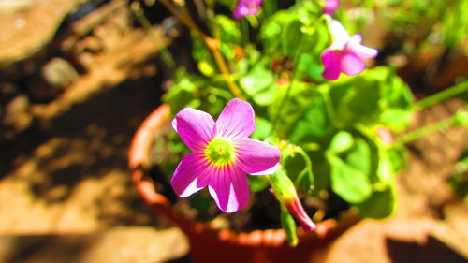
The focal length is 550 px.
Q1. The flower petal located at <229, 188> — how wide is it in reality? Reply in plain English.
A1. Best guess: 11 mm.

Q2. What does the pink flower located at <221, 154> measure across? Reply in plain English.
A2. It measures about 30 mm.

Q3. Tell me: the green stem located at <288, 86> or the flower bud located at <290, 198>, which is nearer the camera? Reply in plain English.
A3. Should be the flower bud.

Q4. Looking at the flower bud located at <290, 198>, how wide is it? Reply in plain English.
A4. Around 5 mm across.

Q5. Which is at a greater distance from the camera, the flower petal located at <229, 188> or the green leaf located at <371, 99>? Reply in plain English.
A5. The green leaf is farther.

